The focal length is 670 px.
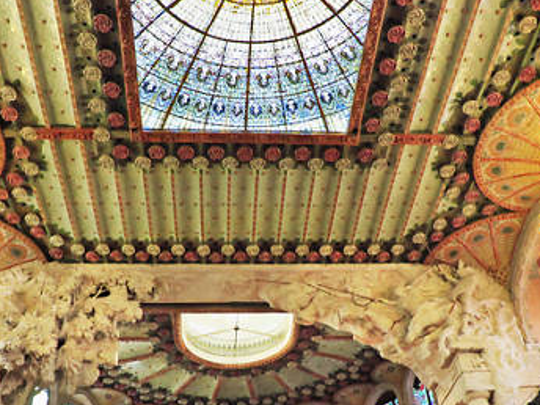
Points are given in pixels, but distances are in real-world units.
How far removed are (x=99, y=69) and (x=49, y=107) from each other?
4.87 ft

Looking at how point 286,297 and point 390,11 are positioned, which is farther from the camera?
point 286,297

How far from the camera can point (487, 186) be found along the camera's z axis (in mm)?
16310

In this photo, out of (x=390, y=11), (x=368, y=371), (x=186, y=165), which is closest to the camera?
(x=390, y=11)

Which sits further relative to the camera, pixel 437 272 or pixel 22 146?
pixel 437 272

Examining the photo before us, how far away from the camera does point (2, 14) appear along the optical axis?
42.1 feet

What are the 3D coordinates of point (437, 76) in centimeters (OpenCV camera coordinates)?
(351, -260, 1436)

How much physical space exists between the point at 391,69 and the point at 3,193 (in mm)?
9160

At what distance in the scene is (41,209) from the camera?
16.3 m

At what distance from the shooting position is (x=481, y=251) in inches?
704

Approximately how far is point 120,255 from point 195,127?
438cm

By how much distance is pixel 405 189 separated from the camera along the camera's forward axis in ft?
54.7

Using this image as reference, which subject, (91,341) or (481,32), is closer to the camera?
(481,32)

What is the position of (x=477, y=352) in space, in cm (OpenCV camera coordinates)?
(527, 381, 1662)

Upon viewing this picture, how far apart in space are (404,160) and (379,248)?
9.10 ft

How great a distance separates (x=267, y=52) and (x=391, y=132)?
3.26 meters

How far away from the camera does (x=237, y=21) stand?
14.3 m

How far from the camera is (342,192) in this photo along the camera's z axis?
16767 millimetres

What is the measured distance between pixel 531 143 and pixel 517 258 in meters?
3.75

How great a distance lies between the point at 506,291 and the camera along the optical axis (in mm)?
17860

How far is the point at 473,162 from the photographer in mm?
15812

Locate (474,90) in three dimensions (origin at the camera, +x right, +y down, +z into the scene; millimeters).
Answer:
(4370, -2351, 14572)

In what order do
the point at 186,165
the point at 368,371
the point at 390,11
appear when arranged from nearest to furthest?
the point at 390,11
the point at 186,165
the point at 368,371
